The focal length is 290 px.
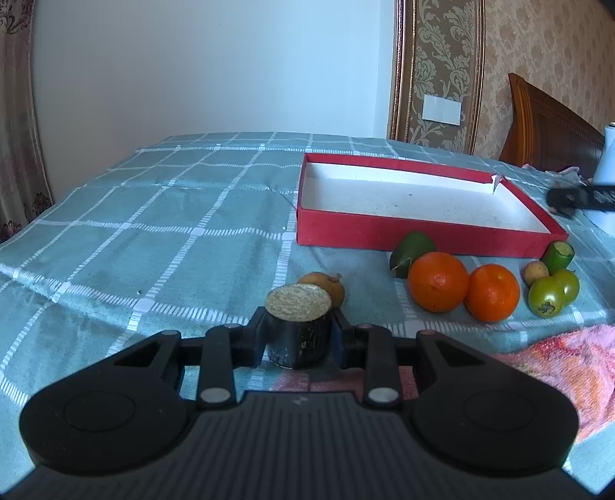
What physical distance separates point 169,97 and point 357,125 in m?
0.63

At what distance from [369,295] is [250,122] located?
0.80 meters

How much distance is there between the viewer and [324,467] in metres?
0.04

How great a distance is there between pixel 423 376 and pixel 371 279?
0.437 ft

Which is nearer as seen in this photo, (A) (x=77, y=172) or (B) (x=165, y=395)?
(B) (x=165, y=395)

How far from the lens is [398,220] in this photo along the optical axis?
0.22 meters

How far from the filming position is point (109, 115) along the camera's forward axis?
72.2cm

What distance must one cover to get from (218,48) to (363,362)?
3.013 ft

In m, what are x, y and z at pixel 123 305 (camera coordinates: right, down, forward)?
(-0.124, 0.044, 0.171)

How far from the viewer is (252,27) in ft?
2.24

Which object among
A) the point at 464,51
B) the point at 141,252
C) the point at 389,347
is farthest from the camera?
the point at 464,51

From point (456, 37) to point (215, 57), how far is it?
81.9cm

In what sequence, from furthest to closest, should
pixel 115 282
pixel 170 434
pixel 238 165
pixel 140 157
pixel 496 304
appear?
pixel 140 157 > pixel 238 165 > pixel 115 282 > pixel 496 304 > pixel 170 434

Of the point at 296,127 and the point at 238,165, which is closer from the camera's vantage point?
the point at 238,165

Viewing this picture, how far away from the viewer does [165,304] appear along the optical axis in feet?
0.58

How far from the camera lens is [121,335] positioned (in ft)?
0.49

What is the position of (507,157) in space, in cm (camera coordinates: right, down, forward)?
(91.2, -37.8, 97.8)

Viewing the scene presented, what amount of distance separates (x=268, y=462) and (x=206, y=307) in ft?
0.49

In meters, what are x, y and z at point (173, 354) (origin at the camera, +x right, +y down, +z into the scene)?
(-0.040, 0.035, 0.080)

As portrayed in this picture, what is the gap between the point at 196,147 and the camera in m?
0.54

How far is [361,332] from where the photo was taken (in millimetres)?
100

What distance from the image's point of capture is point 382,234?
0.23 metres

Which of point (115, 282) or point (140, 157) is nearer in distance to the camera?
point (115, 282)
